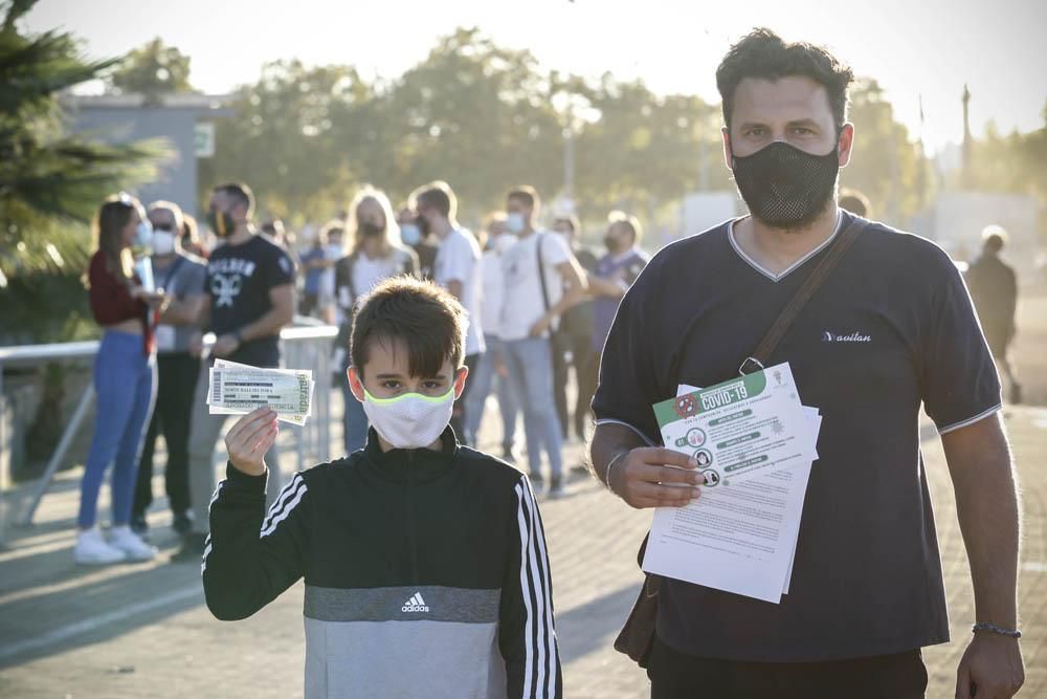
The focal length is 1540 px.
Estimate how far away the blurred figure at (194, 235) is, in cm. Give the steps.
Opposite edges: (184, 213), (205, 258)
True size ≈ 37.3 cm
Size in pixels = √((205 − 184)² + (258 − 213)²) = 50 px
Distance from the camera = focal length × true size / size in pixels = 1540 × 37.3 / 50 = 1148.8 cm
